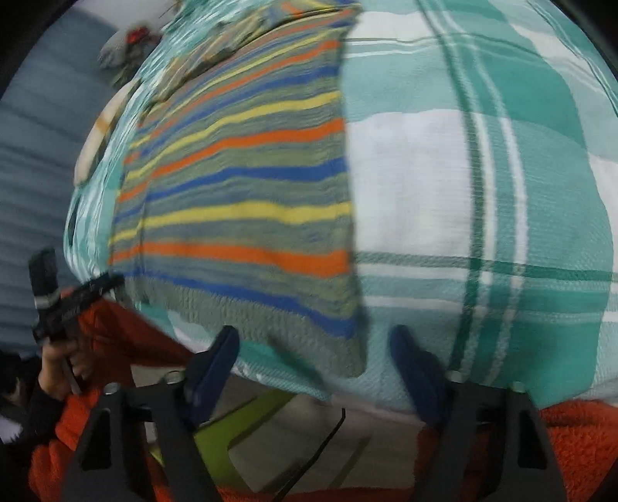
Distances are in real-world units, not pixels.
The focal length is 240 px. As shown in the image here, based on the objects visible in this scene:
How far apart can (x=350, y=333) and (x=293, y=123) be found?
0.395 feet

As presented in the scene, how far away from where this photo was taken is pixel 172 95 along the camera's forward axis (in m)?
0.248

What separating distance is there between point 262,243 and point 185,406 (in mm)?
87

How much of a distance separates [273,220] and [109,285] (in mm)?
278

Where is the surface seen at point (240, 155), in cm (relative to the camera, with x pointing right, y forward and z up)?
(-4.6, 13.6, 7.1)

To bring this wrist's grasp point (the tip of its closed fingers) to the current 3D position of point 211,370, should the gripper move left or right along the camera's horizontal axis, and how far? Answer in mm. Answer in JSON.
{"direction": "left", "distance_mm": 38}

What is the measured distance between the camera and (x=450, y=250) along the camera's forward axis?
9.0 centimetres

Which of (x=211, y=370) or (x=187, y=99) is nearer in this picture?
(x=211, y=370)

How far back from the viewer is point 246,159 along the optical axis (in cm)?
13.4

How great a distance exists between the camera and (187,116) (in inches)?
7.33

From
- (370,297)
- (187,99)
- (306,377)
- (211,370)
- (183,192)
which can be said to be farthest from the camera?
(187,99)

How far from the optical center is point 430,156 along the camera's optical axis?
9.3 centimetres

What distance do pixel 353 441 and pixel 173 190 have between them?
1.003m

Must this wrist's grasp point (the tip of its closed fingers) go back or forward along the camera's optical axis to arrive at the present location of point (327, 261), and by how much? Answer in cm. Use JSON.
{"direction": "back", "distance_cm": 2.2}

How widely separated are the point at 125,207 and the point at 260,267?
0.816 ft

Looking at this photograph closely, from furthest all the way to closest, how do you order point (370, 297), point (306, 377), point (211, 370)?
1. point (306, 377)
2. point (370, 297)
3. point (211, 370)

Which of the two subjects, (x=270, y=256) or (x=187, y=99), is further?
(x=187, y=99)

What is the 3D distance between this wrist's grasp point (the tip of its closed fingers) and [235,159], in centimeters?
11.7

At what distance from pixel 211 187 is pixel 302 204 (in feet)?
0.241

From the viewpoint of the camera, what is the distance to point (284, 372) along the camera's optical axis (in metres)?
0.135

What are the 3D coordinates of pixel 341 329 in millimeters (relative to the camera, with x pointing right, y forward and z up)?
(13, 107, -29)

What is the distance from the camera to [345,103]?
11.5cm

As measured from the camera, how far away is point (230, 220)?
0.441ft

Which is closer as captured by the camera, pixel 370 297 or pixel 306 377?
pixel 370 297

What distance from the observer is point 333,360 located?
114mm

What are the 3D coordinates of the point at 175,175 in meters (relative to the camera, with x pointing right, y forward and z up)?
(-0.117, 0.170, 0.078)

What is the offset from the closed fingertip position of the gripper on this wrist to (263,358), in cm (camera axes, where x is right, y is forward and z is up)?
(-3.2, 1.0, -2.2)
